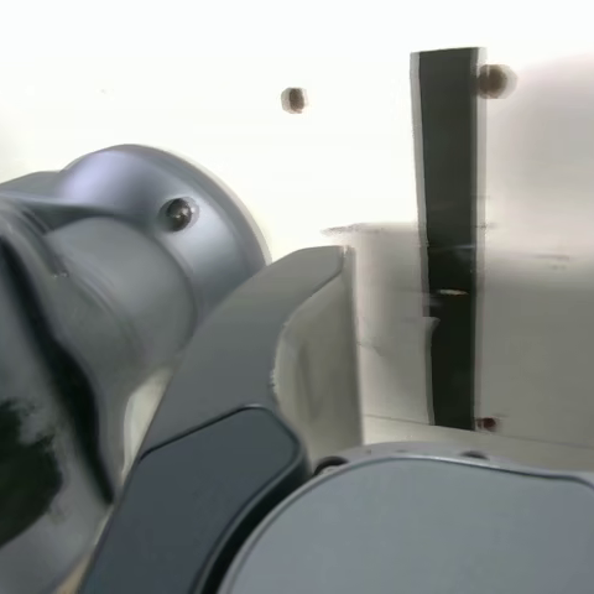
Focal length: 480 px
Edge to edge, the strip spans 2.0 cm.
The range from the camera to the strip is 17.0 cm.
